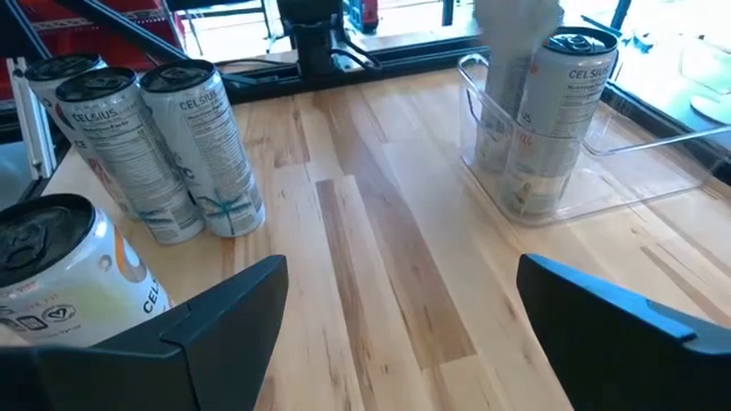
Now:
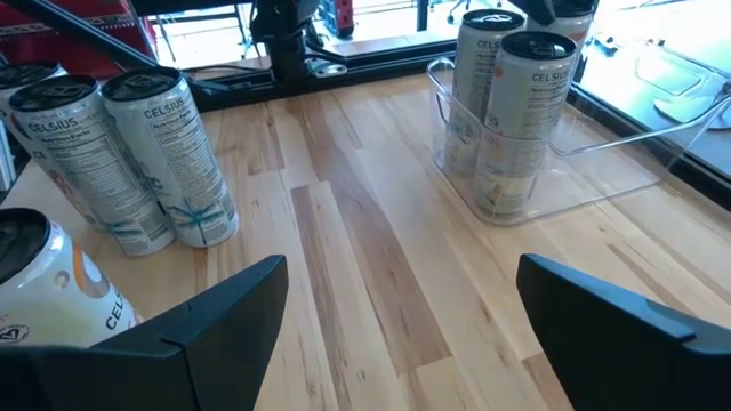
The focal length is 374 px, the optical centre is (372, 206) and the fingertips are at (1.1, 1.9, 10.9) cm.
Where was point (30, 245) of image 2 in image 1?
[76, 230]
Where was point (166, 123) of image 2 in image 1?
[199, 115]
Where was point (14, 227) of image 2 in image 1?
[61, 212]
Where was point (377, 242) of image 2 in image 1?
[402, 238]
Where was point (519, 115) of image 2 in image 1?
[553, 113]
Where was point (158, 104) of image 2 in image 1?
[192, 96]
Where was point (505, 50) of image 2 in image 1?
[542, 46]
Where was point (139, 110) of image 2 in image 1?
[175, 101]
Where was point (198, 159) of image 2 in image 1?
[228, 150]
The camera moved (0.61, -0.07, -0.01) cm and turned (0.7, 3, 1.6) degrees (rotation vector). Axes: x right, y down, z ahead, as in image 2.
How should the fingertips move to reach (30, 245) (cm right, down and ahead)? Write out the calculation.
Match in image 1: (76, 230)
Lens distortion: small, but the point shifts too little to triangulate reliably
Depth ≈ 15.4 cm
Right of the camera ≈ -14.3 cm
Down from the camera ≈ 1.7 cm
From the fingertips = (right, down, depth) - fingertips = (-14.3, 1.7, 15.4) - (1.1, 1.9, 10.9) = (-15.4, -0.2, 4.5) cm
Between the fingers? no
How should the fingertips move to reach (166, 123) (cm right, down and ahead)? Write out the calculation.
Match in image 1: (199, 115)
Lens distortion: small
Corrected for the turn = (199, 115) rotated by (-0.7, -3, -1.6) degrees = (173, 123)
Parallax in x = 173 - 166 = 7 px, too small to triangulate
Depth ≈ 26.6 cm
Right of the camera ≈ -14.9 cm
Down from the camera ≈ -5.9 cm
From the fingertips = (right, down, depth) - fingertips = (-14.9, -5.9, 26.6) - (1.1, 1.9, 10.9) = (-16.0, -7.8, 15.7) cm
Between the fingers? no
